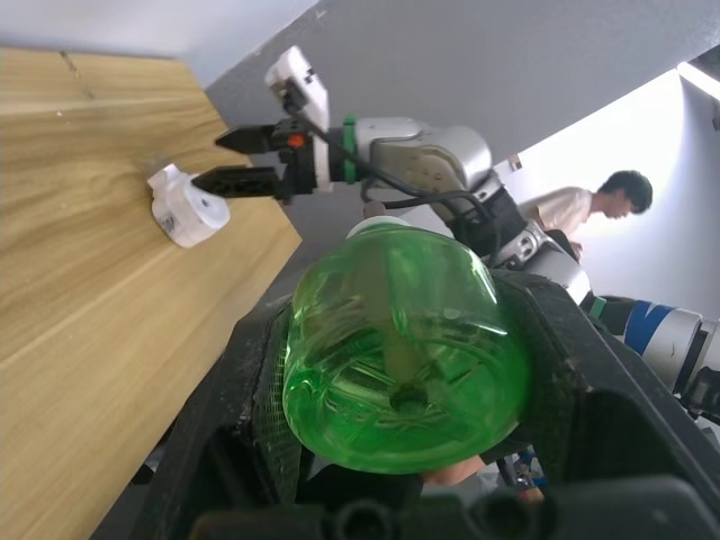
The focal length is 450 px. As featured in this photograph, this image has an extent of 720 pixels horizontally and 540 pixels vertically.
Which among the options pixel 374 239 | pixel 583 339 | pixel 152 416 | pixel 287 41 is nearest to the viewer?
pixel 583 339

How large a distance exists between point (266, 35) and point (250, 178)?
0.432m

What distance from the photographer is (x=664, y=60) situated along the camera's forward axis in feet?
2.465

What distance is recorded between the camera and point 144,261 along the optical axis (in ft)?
1.120

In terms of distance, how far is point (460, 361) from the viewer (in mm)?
74

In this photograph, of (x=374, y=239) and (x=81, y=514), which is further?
(x=81, y=514)

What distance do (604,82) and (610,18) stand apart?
104 mm

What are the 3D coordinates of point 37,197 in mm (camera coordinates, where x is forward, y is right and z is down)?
(280, -204, -46)

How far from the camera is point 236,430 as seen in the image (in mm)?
62

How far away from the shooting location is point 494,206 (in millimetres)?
354

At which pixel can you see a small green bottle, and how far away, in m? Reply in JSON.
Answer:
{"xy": [405, 359], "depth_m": 0.074}

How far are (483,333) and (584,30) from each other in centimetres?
84.1

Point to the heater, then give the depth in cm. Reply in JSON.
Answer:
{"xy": [185, 207], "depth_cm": 37.0}

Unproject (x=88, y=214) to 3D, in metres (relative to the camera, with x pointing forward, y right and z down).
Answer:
(0.311, -0.191, -0.039)

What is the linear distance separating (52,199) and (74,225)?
0.021m

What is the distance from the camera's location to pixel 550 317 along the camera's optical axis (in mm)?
71

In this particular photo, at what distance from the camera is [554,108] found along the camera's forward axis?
31.49 inches

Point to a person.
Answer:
[608, 196]

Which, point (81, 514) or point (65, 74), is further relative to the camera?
point (65, 74)

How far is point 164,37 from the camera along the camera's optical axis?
50.4cm
